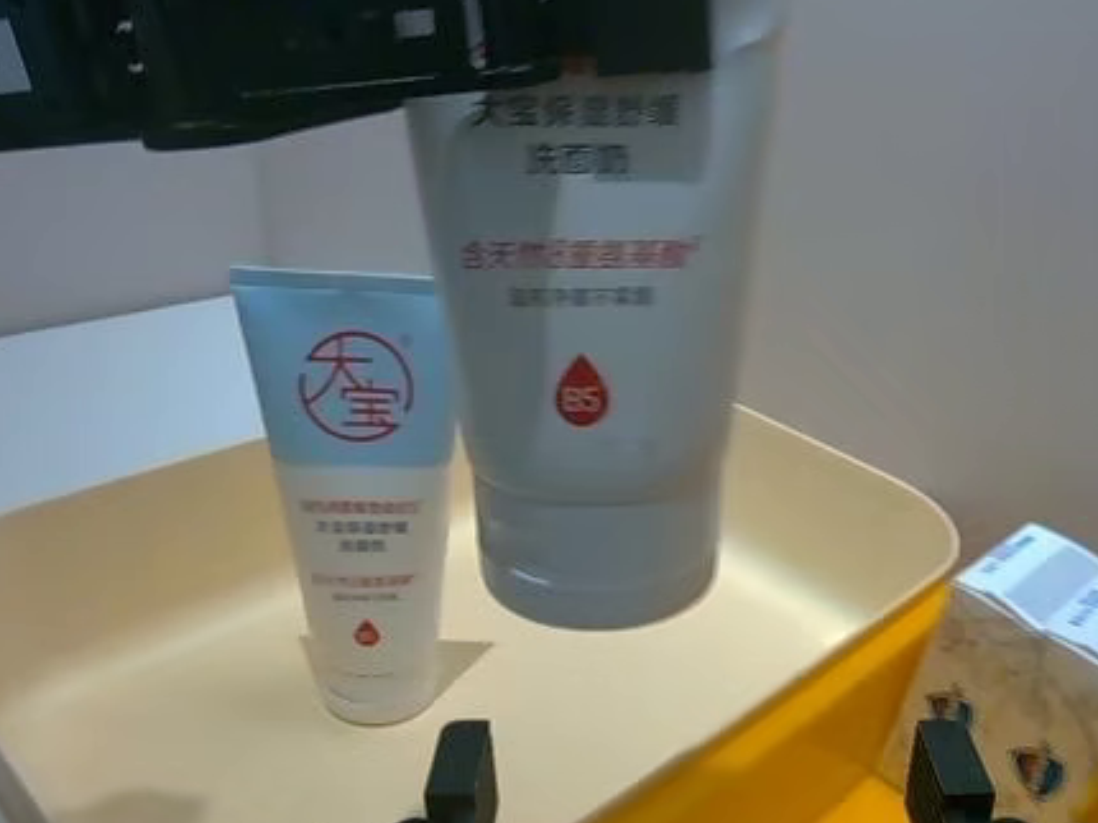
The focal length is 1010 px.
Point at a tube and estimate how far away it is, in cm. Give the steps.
Location: (345, 351)
Edge pixels: (284, 501), (447, 468)
Size in the image = √((447 - 284)² + (501 - 468)²) = 166 px
Physical size ≈ 5.9 cm
Distance from the camera = focal length × physical size / size in the image = 1010 × 5.9 / 166 = 35.9 cm
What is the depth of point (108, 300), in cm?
70.2
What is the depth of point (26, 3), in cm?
13.9
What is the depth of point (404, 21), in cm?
13.1
